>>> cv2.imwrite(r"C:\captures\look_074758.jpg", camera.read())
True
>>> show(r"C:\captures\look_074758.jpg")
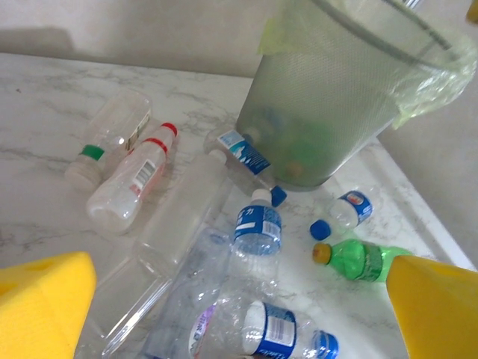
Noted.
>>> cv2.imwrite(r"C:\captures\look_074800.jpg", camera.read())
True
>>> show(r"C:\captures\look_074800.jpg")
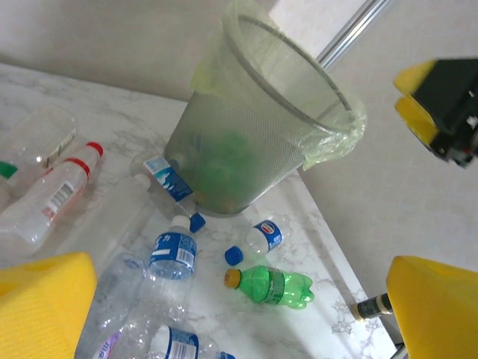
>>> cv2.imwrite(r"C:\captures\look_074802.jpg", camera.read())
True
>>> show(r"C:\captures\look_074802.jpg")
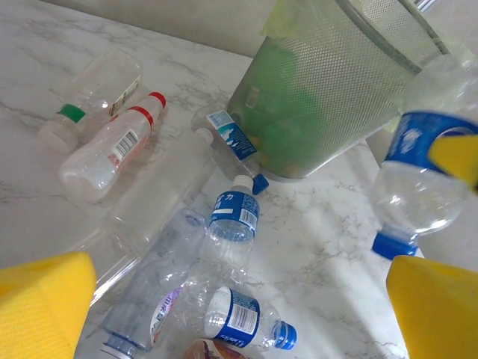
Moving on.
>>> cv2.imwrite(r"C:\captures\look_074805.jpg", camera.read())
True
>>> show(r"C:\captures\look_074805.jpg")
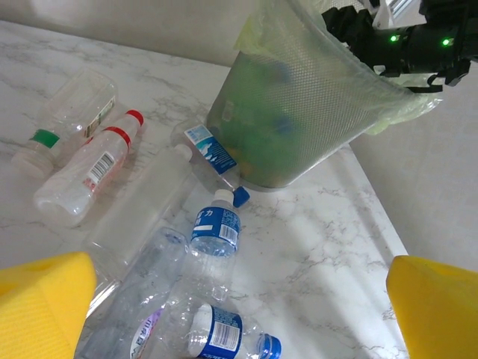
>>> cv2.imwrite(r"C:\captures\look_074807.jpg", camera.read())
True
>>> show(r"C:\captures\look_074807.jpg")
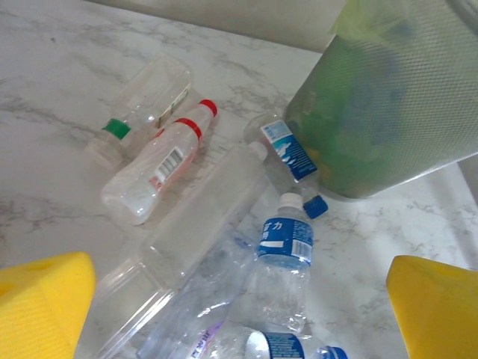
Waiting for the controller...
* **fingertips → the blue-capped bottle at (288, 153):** 31.5 cm.
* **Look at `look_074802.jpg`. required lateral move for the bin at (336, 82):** Right.
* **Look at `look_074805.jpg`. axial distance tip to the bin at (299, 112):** 30.0 cm.
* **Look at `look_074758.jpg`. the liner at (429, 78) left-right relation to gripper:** Right.
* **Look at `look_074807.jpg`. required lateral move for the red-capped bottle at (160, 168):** Left.
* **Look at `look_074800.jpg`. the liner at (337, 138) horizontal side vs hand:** Right.
